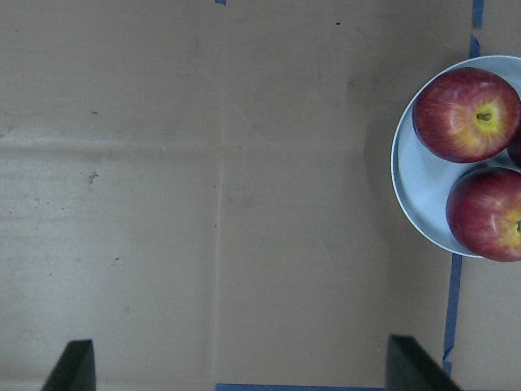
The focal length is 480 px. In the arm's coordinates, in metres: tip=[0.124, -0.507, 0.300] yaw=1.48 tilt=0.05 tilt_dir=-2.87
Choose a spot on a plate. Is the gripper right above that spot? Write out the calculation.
Plate: at (423, 176)
Spot straight below the gripper: (221, 222)
Error right in the image ≈ 0.190 m
Error up in the image ≈ 0.041 m
Image right, in the arm's axes = (cos(yaw), sin(yaw)) = (cos(1.48), sin(1.48)) = (0.091, 0.996)
Image up, in the arm's axes = (-sin(yaw), cos(yaw)) = (-0.996, 0.091)
Move = error right × image right + error up × image up = 0.190 × (0.091, 0.996) + 0.041 × (-0.996, 0.091) = (-0.024, 0.193) m
New position = tip + move = (0.124, -0.507) + (-0.024, 0.193) = (0.100, -0.314) m
Length of the move = √((-0.024)² + 0.193²) = 0.194 m
Lined up (within 0.02 m)? 0.194 ≥ 0.02, so no
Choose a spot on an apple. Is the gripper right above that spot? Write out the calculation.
Apple: at (466, 113)
Spot straight below the gripper: (221, 222)
Error right in the image ≈ 0.194 m
Error up in the image ≈ 0.095 m
Image right, in the arm's axes = (cos(yaw), sin(yaw)) = (cos(1.48), sin(1.48)) = (0.091, 0.996)
Image up, in the arm's axes = (-sin(yaw), cos(yaw)) = (-0.996, 0.091)
Move = error right × image right + error up × image up = 0.194 × (0.091, 0.996) + 0.095 × (-0.996, 0.091) = (-0.077, 0.202) m
New position = tip + move = (0.124, -0.507) + (-0.077, 0.202) = (0.047, -0.305) m
Length of the move = √((-0.077)² + 0.202²) = 0.216 m
Lined up (within 0.02 m)? 0.216 ≥ 0.02, so no
